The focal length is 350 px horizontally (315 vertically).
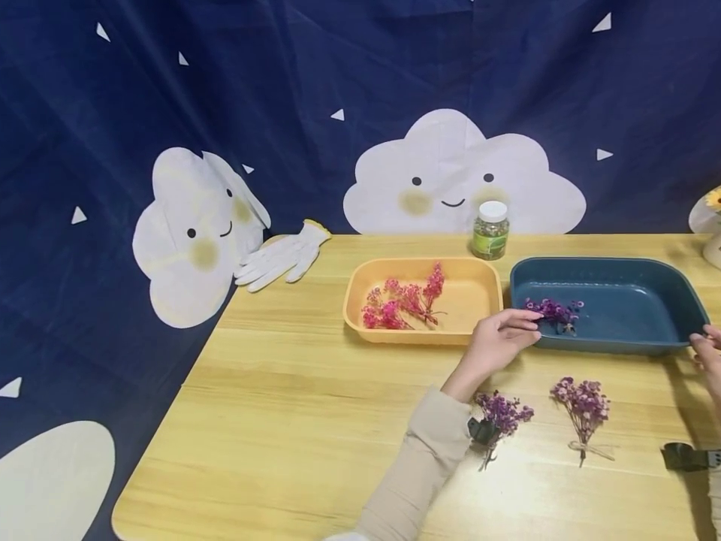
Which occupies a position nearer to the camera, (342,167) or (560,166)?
(560,166)

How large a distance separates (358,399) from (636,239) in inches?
23.01

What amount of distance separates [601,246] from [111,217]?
77.7 centimetres

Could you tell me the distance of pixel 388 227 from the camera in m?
0.756

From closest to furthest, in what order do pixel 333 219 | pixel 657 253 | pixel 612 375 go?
pixel 612 375 < pixel 657 253 < pixel 333 219

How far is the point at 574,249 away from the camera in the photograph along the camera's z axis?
0.605 metres

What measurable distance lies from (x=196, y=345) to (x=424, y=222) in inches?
19.70

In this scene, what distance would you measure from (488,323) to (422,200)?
0.349 m

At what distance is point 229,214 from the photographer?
0.722m

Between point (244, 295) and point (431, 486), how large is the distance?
496 millimetres

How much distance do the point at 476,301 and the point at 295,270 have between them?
363 millimetres

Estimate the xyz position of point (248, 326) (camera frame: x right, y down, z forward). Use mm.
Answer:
(-200, 112, 653)

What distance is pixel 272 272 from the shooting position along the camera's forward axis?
729mm

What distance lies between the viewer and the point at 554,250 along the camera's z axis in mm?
610

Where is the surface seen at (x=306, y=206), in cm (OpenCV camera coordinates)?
(-11.1, -14.9, 74.6)

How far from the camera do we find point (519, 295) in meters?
0.581

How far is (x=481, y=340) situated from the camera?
0.415 meters

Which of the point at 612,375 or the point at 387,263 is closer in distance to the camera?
the point at 612,375

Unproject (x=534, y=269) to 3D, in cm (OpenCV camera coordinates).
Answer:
(29.9, -0.2, 58.4)

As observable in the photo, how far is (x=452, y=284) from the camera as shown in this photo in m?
0.611

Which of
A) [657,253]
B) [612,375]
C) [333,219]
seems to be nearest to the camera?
[612,375]

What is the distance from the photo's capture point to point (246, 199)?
79.0 cm

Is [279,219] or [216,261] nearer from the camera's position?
[216,261]
